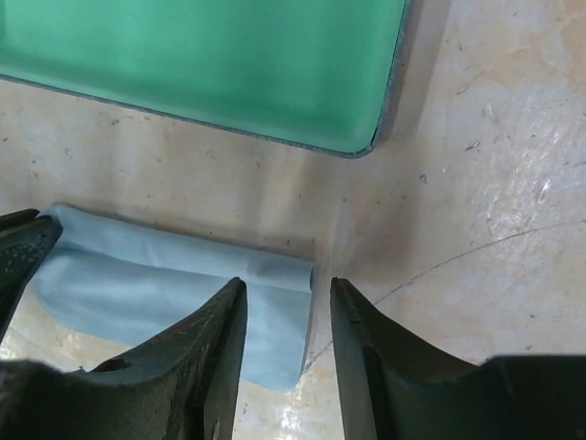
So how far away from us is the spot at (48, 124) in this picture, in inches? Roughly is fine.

Around 7 inches.

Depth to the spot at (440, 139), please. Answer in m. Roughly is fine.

Around 0.13 meters.

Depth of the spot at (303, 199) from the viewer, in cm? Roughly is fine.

Around 15 centimeters.

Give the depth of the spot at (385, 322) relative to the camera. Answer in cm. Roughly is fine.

Around 10 centimeters.

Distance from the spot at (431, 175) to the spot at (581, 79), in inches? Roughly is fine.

Around 2 inches.

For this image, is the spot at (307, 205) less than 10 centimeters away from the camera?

No.

